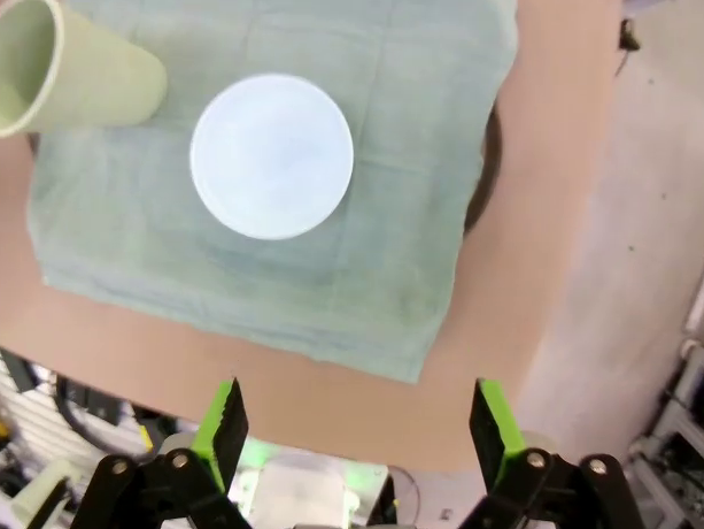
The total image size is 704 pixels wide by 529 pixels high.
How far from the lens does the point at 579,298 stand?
131.5 cm

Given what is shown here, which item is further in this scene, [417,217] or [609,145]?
[609,145]

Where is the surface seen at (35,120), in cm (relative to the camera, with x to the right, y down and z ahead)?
(-17.2, -8.0, 17.1)

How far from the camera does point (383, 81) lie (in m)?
0.31

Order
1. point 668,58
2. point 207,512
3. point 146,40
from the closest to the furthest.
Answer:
point 207,512 < point 146,40 < point 668,58

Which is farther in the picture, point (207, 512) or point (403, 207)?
point (403, 207)

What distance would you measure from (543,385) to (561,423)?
0.23m

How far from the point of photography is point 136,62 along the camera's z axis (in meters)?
0.24

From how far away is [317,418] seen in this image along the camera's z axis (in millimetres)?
394

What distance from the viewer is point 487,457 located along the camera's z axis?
0.11 m

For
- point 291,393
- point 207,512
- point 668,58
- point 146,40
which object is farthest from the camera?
point 668,58

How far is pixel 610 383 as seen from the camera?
4.577ft

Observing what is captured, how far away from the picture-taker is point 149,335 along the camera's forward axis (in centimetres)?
37.4

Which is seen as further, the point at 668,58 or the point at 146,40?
the point at 668,58

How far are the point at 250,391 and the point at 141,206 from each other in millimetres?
203

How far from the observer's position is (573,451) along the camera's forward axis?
148.1cm

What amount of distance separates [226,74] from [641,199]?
1451mm

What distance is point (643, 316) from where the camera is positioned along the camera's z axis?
1.32m

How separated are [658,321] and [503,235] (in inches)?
58.17

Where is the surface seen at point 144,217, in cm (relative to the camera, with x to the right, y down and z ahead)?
(-18.3, -4.2, 33.6)

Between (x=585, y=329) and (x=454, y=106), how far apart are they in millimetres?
1336

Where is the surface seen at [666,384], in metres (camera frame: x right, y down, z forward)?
(1.366, 0.508, 1.390)
